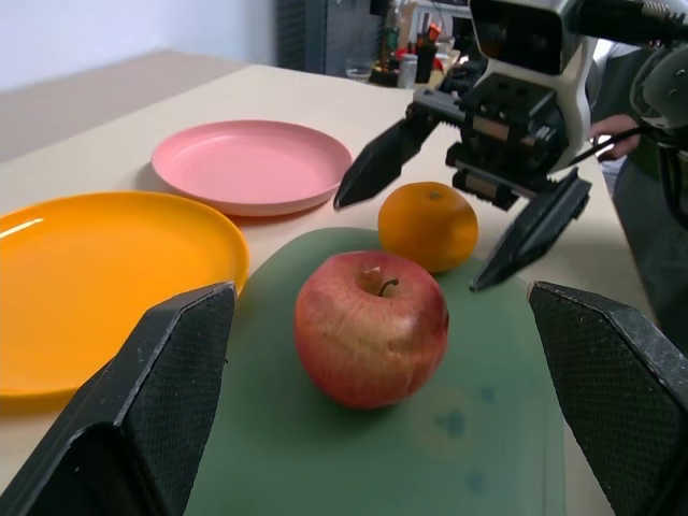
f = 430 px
Between the apple and the worktop, the object deeper in the scene is the worktop.
The distance of the pink plate at 252,168 from the worktop is about 6.7 inches.
The orange sits 11.3 inches from the camera.
From the camera's viewpoint, the farther of the pink plate at 252,168 and the yellow plate at 97,280 is the pink plate.
To grasp the apple, the gripper must open about 2.8 inches.
In camera coordinates, the green tray has a depth of 8.4 inches.
